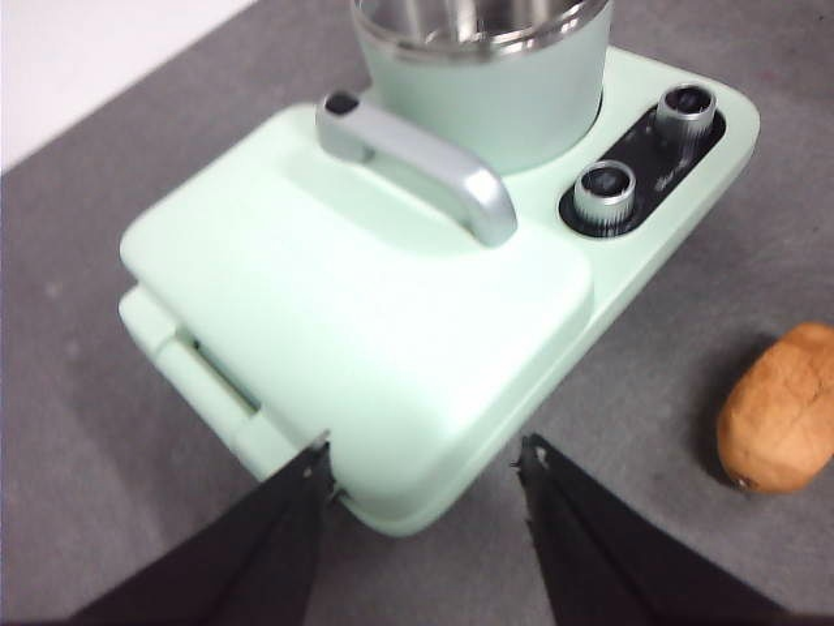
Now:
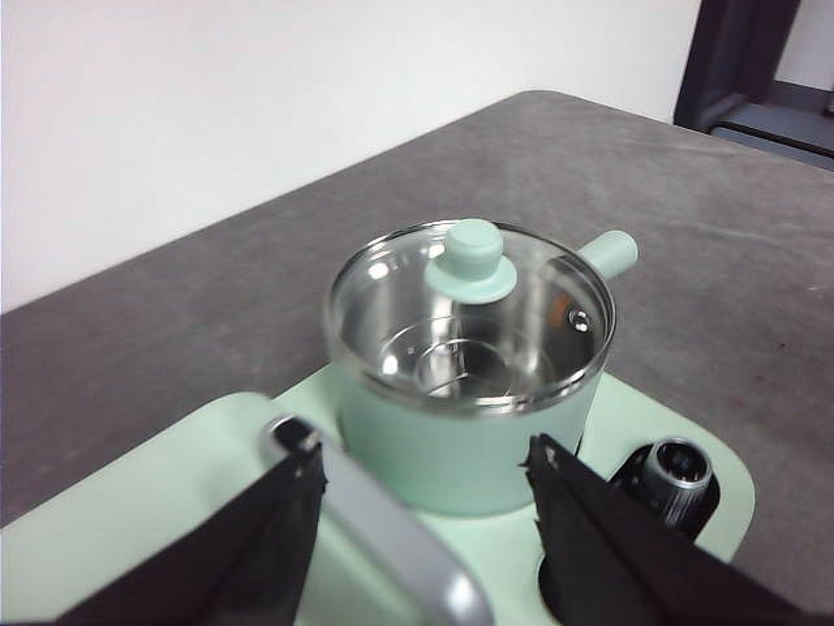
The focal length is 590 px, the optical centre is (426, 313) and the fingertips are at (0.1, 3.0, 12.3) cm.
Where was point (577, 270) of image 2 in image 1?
out of view
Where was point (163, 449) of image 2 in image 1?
[246, 151]
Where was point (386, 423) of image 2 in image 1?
[422, 87]
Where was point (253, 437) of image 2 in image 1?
[313, 131]
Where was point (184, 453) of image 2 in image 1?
[262, 151]
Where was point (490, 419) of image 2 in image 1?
[506, 59]
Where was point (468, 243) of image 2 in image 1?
out of view
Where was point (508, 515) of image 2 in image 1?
[539, 167]
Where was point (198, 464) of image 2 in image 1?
[276, 155]
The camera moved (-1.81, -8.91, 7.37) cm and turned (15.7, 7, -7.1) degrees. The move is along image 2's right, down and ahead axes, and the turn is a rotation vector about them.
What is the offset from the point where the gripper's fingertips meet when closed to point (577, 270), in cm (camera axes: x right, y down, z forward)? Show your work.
In image 1: out of view, so can't triangulate
Depth ~ 35.4 cm
Right of the camera = (x - centre x) * depth / focal length = (577 - 426) * 35.4 / 590 = 9.1 cm
Down from the camera = (y - centre y) * depth / focal length = (270 - 313) * 35.4 / 590 = -2.6 cm
From the fingertips = (right, down, depth) - fingertips = (9.1, -2.6, 35.4) - (0.1, 3.0, 12.3) = (9.0, -5.6, 23.1) cm
Would the fingertips close on that exact spot? no
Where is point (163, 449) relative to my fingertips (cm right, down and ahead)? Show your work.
In image 1: (246, 151)
Lens distortion: small
Without the rotation = (246, 151) rotated by (-15.7, -7, 7.1) degrees = (185, 288)
Disparity in y = 288 - 449 = -161 px
Pixels from centre = 288 - 313 = -25 px
Depth = (focal length * move down - pixels from centre * move ahead) / disparity = (590 * (-8.91) - (-25) * 7.37) / (-161) = (-5256.9 - (-184.25)) / (-161) = -5072.65 / (-161) = 31.5 cm
Right of the camera = (x - centre x) * depth / focal length = (163 - 426) * 31.5 / 590 = -14.0 cm
Down from the camera = (y - centre y) * depth / focal length = (449 - 313) * 31.5 / 590 = 7.3 cm
From the fingertips = (right, down, depth) - fingertips = (-14.0, 7.3, 31.5) - (0.1, 3.0, 12.3) = (-14.1, 4.3, 19.2) cm
Would the fingertips close on that exact spot? no
